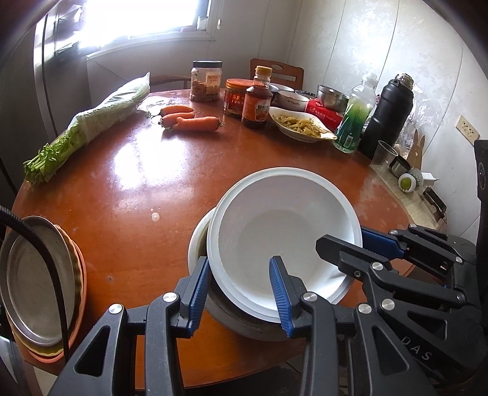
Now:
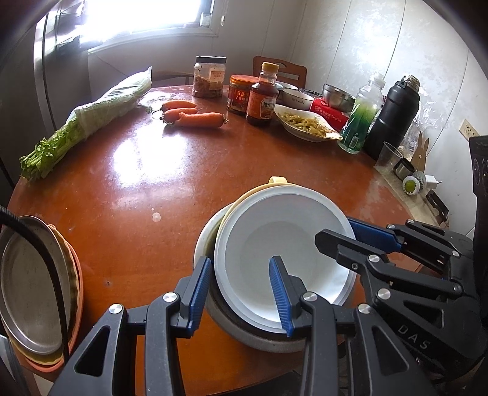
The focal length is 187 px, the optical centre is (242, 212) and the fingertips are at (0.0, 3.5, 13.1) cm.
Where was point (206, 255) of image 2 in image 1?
[201, 252]
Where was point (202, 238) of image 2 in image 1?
[195, 234]
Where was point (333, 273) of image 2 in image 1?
[330, 268]
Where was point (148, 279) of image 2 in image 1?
[147, 274]
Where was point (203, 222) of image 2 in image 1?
[198, 221]
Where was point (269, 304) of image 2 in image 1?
[267, 294]
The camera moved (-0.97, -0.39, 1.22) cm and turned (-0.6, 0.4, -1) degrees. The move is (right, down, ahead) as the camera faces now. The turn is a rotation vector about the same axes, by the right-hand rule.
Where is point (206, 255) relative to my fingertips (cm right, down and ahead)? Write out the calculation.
Same point in image 1: (201, 252)
Lens distortion: small
With the camera's turn undone = (201, 252) rotated by (0.6, -0.4, 1) degrees = (199, 249)
Shift in x = 199 - 206 = -7 px, too small to triangulate
Depth by eye ≈ 13.5 cm
Right of the camera = (x - centre x) * depth / focal length = (206 - 242) * 13.5 / 187 = -2.6 cm
Down from the camera = (y - centre y) * depth / focal length = (255 - 212) * 13.5 / 187 = 3.1 cm
From the fingertips = (right, down, depth) - fingertips = (-2.6, 3.1, 13.5) - (0.0, 3.5, 13.1) = (-2.6, -0.4, 0.4) cm
If I closed now, would that point be between the fingertips? maybe
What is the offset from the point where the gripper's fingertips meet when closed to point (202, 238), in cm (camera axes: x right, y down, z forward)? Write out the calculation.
Same point in image 1: (195, 234)
Lens distortion: small
With the camera's turn undone = (195, 234) rotated by (0.6, -0.4, 1) degrees = (193, 231)
Shift in x = 193 - 202 = -9 px, too small to triangulate
Depth by eye ≈ 14.2 cm
Right of the camera = (x - centre x) * depth / focal length = (202 - 242) * 14.2 / 187 = -3.0 cm
Down from the camera = (y - centre y) * depth / focal length = (238 - 212) * 14.2 / 187 = 2.0 cm
From the fingertips = (right, down, depth) - fingertips = (-3.0, 2.0, 14.2) - (0.0, 3.5, 13.1) = (-3.0, -1.5, 1.1) cm
If I closed now, would that point be between the fingertips? no
